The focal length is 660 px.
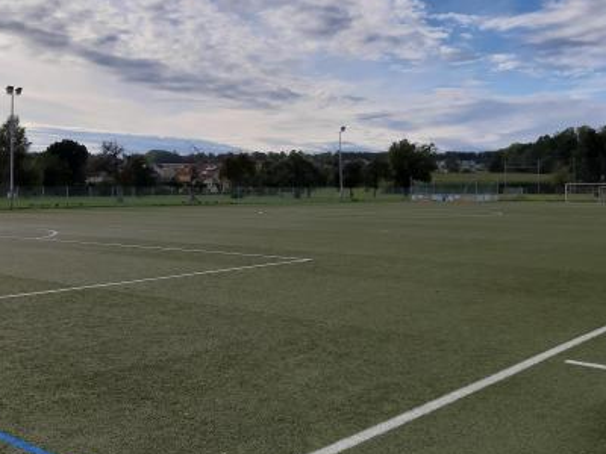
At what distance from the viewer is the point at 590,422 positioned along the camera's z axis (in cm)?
503

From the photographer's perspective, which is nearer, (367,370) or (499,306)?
(367,370)

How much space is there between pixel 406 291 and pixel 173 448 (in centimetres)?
720

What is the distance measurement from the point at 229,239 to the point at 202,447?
17.1 meters

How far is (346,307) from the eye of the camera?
9729mm

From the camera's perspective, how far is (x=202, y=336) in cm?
784

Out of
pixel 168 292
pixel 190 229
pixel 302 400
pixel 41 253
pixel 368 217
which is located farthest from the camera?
pixel 368 217

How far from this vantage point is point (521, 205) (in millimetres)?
59381

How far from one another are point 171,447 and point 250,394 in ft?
4.03

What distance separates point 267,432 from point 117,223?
90.2 feet

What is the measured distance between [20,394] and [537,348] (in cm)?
523

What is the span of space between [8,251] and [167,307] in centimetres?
974

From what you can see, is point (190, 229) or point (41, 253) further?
point (190, 229)

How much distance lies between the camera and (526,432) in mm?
4838

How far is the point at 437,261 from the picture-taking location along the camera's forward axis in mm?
15693

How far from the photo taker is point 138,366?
6.56 meters

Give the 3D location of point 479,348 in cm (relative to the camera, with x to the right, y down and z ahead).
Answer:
(194, 133, 730)

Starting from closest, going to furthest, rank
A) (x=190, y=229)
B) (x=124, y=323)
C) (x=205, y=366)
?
(x=205, y=366) → (x=124, y=323) → (x=190, y=229)

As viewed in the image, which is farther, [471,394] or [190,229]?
[190,229]

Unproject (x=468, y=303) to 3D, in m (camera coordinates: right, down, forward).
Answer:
(2.54, 1.16, 10.12)

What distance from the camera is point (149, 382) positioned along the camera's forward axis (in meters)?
6.07

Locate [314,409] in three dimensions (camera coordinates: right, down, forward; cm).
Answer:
(9, 145, 534)

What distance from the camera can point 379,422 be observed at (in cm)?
502
